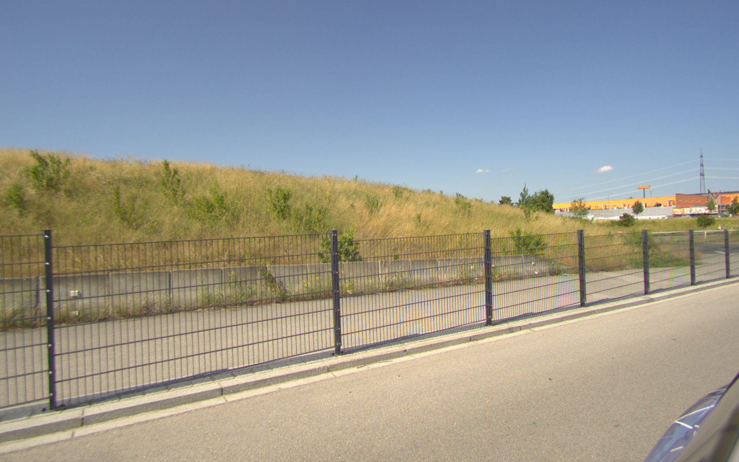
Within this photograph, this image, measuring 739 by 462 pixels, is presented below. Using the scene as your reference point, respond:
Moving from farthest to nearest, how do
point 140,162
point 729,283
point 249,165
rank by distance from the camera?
point 249,165
point 140,162
point 729,283

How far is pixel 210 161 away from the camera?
24134mm

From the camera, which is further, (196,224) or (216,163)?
(216,163)

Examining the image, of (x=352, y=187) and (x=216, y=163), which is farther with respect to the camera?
(x=352, y=187)

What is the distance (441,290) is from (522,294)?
1.95 m

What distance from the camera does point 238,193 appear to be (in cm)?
1837

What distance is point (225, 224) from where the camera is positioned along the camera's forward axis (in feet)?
46.3

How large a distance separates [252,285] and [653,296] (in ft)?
27.3

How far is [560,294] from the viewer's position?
9.18 metres

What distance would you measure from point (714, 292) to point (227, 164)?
2296 cm

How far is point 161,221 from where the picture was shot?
13385mm

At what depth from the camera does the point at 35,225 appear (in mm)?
11091

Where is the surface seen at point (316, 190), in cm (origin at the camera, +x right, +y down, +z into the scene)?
(-265, -193, 2017)

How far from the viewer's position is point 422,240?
57.7 ft

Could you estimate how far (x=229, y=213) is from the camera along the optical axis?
1494 cm

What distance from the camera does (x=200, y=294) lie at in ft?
26.8

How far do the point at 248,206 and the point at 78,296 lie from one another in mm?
9914

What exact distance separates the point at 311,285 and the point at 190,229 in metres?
5.63

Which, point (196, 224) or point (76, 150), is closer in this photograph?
point (196, 224)

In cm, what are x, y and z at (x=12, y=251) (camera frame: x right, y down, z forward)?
(-897, 50, 1004)

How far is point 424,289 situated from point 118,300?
6.83 metres

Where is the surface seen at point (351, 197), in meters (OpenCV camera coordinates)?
(-1.06, -1.87, 23.19)

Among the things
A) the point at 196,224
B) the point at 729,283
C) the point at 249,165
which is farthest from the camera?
the point at 249,165
